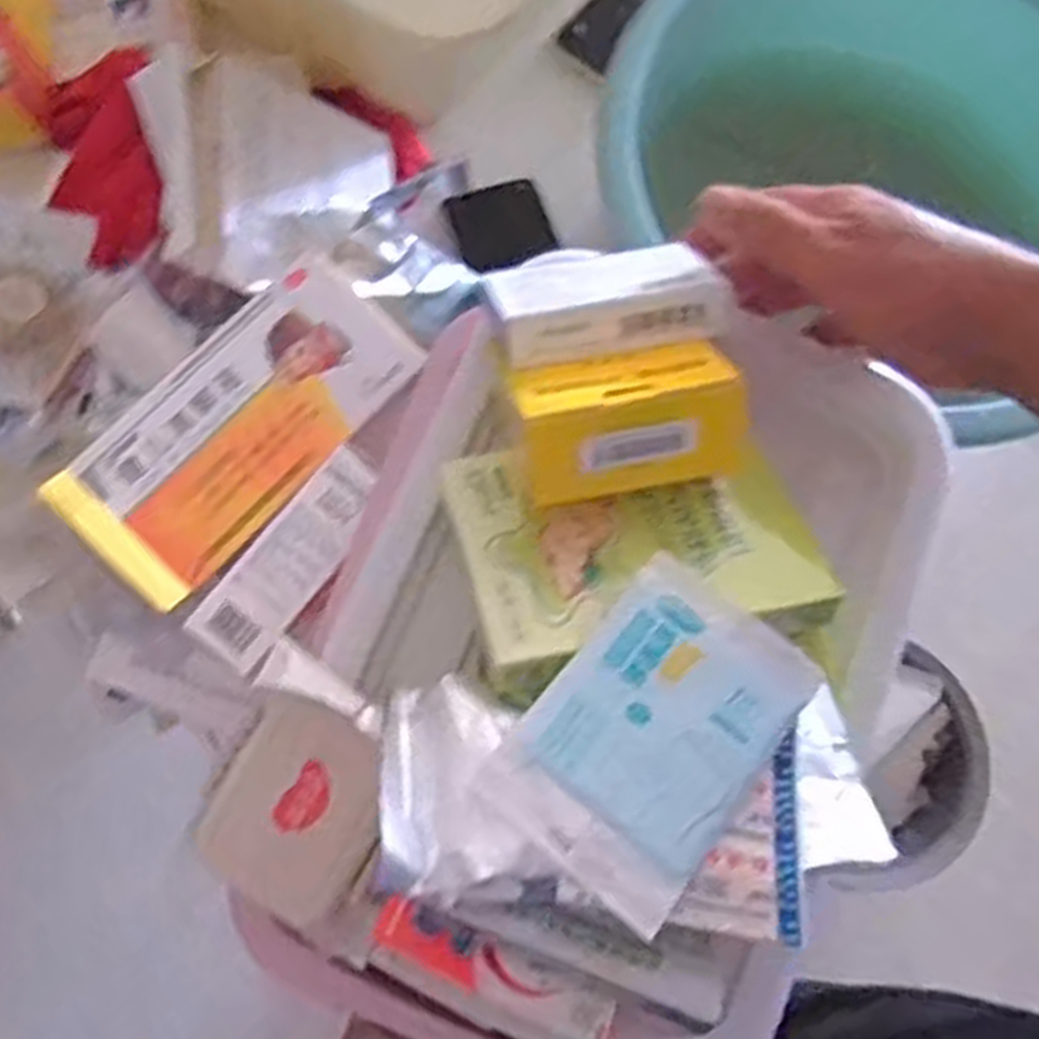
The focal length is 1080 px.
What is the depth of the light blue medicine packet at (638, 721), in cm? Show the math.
Edges: (749, 614), (567, 874)
Physical size: about 11.6 cm
Size in pixels = sqrt((749 - 567)^2 + (874 - 614)^2) = 317 px
Distance from the camera = focal length * physical size / size in pixels = 1080 * 11.6 / 317 = 39.5 cm
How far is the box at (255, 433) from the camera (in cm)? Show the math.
Edges: (101, 560), (373, 303)
Physical size: about 20.5 cm
Size in pixels = sqrt((373 - 101)^2 + (560 - 303)^2) = 374 px
Distance from the camera = focal length * physical size / size in pixels = 1080 * 20.5 / 374 = 59.2 cm
